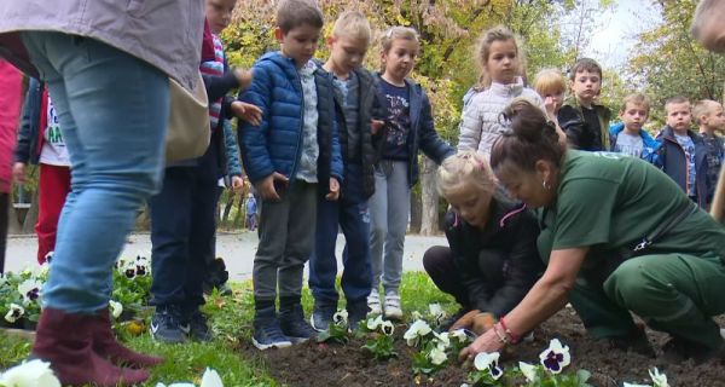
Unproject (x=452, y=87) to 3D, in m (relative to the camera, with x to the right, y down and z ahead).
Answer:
(2.26, -2.65, 19.64)

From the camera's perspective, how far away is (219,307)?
479 cm

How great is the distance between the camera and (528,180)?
10.2ft

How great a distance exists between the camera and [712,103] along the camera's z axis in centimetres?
894

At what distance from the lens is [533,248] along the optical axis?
3.68 metres

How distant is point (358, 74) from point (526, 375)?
2.43m

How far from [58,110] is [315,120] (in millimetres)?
1735

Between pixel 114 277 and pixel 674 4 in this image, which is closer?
pixel 114 277

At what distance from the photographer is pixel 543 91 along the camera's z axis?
6.00 m

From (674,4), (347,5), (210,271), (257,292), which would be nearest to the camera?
(257,292)

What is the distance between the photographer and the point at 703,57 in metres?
22.4

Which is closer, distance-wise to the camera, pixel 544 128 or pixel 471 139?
pixel 544 128

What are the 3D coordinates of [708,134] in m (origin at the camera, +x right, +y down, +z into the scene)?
(3.76, -0.64, 8.50)

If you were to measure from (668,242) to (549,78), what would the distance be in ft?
9.95

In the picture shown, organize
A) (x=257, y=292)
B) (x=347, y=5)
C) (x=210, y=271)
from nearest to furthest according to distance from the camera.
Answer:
(x=257, y=292) < (x=210, y=271) < (x=347, y=5)

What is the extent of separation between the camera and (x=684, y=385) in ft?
8.86

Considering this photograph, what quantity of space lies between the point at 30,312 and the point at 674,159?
6341 mm

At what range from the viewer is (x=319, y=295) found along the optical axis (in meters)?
4.37

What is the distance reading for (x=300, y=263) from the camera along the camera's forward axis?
3971 mm

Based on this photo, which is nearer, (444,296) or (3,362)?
(3,362)

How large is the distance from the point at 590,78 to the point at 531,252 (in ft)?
9.44

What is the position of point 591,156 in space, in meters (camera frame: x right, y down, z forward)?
(0.93, -0.15, 3.18)

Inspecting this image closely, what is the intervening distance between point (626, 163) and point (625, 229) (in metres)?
0.27
